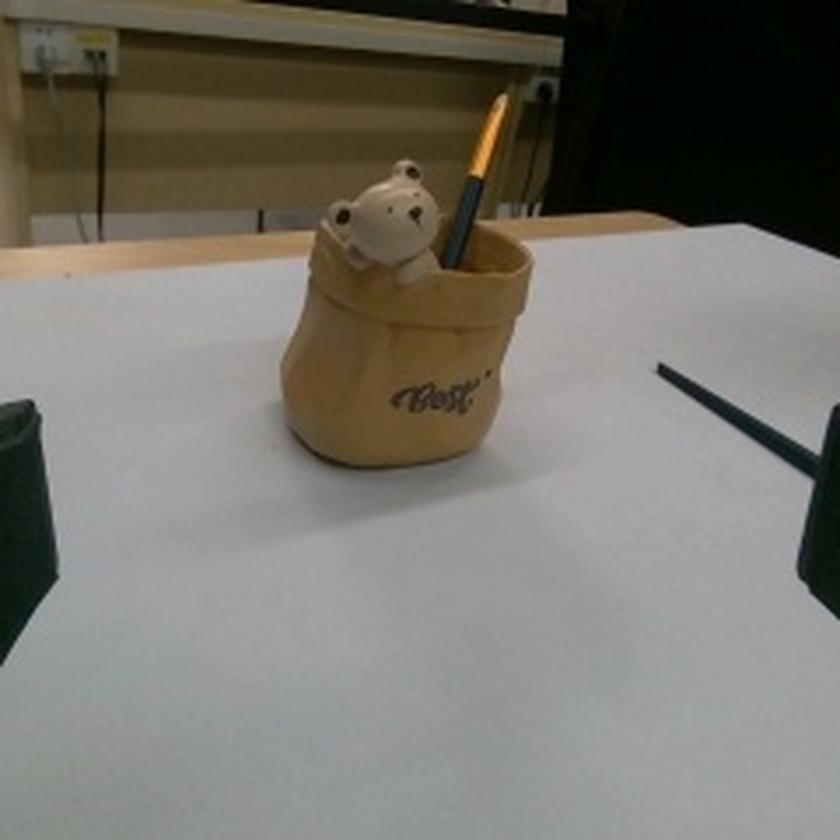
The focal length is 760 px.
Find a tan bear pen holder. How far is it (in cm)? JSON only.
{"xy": [390, 369], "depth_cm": 25.5}
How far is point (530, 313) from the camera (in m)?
0.44
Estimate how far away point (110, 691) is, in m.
0.18
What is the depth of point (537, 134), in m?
1.92
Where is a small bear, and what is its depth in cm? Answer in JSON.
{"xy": [386, 222], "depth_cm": 22.5}
